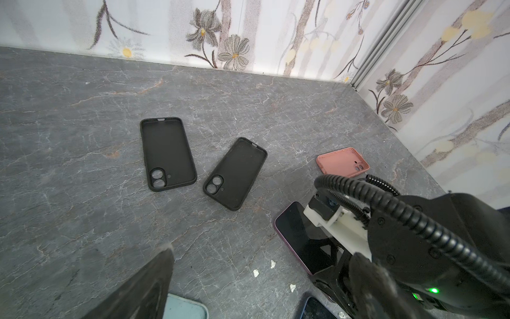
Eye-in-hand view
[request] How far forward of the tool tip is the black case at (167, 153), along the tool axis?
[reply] Approx. 23.3 centimeters.
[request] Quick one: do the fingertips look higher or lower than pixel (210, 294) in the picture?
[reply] In the picture, the fingertips appear higher than pixel (210, 294).
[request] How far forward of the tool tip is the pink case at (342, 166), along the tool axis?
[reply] Approx. 33.6 centimeters.
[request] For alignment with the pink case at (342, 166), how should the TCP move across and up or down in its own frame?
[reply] It's 21.3 centimeters right and 13.5 centimeters down.
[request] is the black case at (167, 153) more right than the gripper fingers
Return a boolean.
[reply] false
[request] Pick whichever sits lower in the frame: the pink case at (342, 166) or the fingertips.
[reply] In the frame, the fingertips appear lower than the pink case at (342, 166).
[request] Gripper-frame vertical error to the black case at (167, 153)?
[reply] It's 5.1 centimeters down.
